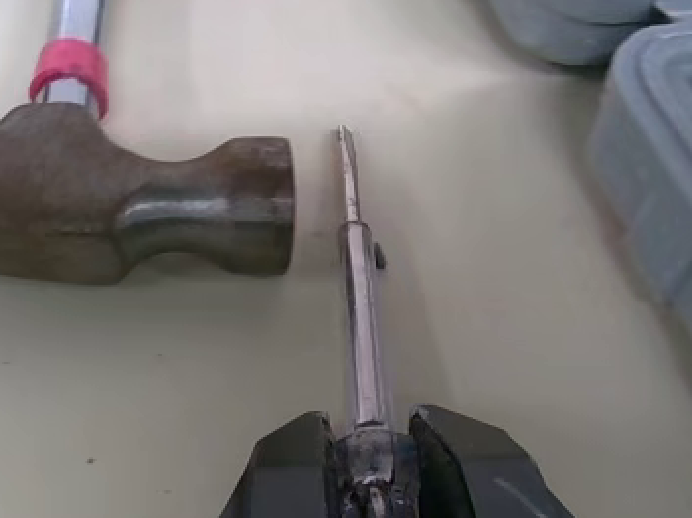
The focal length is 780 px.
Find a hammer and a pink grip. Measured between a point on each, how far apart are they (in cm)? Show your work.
Hammer: at (46, 202), depth ~ 10.7 cm
Pink grip: at (68, 58), depth ~ 12.4 cm
Offset in the image plane ~ 2.7 cm
Depth offset = 12.4 - 10.7 = 1.7 cm
Distance = sqrt(offset in the image plane**2 + depth offset**2) = sqrt(2.7**2 + 1.7**2) = 3.2 cm
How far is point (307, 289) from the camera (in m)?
0.114
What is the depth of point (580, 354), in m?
0.110
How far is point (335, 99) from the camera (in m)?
0.131
